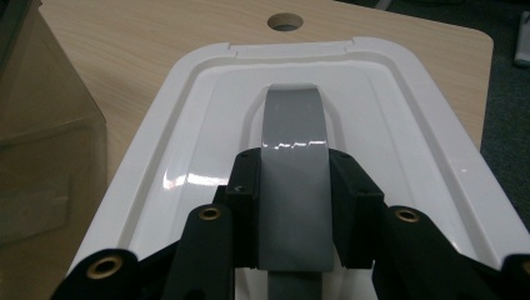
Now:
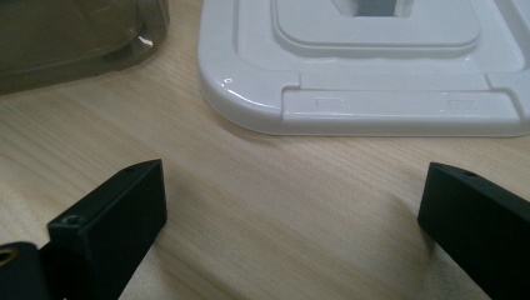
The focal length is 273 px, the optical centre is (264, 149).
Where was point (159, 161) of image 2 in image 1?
on the gripper
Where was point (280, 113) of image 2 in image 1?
out of view
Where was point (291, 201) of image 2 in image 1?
out of view
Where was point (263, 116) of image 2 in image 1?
out of view
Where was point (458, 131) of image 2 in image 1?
out of view
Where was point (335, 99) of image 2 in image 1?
out of view
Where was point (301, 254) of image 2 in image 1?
out of view
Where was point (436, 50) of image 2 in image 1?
out of view
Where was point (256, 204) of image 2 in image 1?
out of view
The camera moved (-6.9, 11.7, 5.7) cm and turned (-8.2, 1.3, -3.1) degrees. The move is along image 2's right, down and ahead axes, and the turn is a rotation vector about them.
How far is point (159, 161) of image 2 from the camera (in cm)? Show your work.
In image 1: it moves with the camera, so can't triangulate
Depth by eye ≈ 7.8 cm
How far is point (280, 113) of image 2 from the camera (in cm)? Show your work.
In image 1: out of view, so can't triangulate
Depth by eye ≈ 10.5 cm
